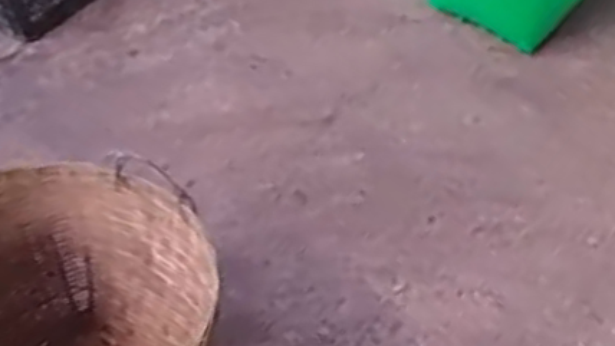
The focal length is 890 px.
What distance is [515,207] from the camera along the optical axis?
5.941 feet

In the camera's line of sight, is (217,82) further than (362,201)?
Yes

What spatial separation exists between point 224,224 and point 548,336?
2.209 ft

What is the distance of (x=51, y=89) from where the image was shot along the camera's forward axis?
2.057 meters

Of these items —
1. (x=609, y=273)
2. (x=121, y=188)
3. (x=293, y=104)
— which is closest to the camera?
(x=121, y=188)

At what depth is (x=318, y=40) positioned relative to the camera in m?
2.123

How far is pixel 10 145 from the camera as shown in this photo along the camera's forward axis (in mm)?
1995

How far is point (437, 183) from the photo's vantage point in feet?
6.032

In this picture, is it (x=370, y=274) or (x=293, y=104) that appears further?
(x=293, y=104)

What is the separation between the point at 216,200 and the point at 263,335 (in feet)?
1.091

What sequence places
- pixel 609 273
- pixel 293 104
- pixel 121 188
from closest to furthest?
pixel 121 188 → pixel 609 273 → pixel 293 104

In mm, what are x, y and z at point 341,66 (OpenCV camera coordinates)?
(81, -244, 2070)

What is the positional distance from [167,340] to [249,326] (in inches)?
6.09

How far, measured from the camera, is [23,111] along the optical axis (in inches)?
79.73

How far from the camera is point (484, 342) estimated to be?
161.0 cm

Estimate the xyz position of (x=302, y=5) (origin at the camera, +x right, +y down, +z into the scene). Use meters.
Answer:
(-0.008, -0.405, 2.199)

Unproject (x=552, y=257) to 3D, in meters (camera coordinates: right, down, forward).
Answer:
(0.489, 0.169, 1.730)

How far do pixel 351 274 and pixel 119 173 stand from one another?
0.496 meters

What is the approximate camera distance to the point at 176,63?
2.084 m

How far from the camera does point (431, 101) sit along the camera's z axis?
199.1cm

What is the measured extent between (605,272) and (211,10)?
1.113 m

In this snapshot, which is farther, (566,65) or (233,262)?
(566,65)

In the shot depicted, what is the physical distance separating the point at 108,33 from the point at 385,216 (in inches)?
31.18
